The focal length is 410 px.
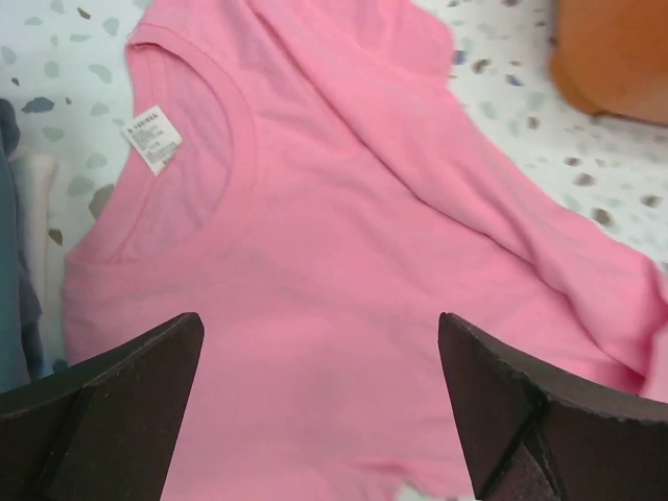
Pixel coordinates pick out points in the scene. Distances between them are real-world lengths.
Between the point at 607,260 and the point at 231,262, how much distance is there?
0.329 m

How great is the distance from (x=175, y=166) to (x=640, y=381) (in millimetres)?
416

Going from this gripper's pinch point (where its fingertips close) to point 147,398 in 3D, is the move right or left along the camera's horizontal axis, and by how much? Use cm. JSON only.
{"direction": "left", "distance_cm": 4.2}

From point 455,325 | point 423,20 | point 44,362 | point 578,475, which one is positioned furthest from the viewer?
point 423,20

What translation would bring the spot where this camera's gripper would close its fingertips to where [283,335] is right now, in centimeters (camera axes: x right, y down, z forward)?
(-3.3, 3.5, 14.6)

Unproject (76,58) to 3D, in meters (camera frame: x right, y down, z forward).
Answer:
(-0.187, -0.138, 0.285)

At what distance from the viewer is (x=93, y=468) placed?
0.082 metres

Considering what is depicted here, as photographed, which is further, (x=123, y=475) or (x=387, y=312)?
(x=387, y=312)

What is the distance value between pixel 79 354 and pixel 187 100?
191 mm

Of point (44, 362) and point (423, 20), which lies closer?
point (44, 362)

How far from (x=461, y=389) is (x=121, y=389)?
92mm

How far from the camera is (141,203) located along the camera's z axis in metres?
0.283

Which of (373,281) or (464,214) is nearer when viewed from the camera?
(373,281)

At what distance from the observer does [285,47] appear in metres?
0.323

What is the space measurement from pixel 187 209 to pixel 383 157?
0.511 ft

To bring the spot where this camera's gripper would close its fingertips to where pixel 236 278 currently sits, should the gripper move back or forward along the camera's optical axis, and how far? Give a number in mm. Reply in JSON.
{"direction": "forward", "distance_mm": 144}

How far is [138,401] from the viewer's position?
0.100 metres

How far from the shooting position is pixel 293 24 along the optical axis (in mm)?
324

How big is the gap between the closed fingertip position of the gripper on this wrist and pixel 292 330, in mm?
154

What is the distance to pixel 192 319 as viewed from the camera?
13.9cm

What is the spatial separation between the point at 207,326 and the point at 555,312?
0.940 ft

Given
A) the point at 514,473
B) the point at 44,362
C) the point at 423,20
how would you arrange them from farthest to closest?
the point at 423,20, the point at 44,362, the point at 514,473

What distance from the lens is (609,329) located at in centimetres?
35.6

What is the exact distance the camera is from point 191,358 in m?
0.137

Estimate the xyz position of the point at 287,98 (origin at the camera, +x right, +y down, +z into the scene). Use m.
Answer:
(-0.041, -0.121, 0.316)

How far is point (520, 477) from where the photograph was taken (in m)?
0.083

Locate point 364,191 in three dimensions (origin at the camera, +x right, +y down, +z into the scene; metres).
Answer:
(0.019, -0.049, 0.322)
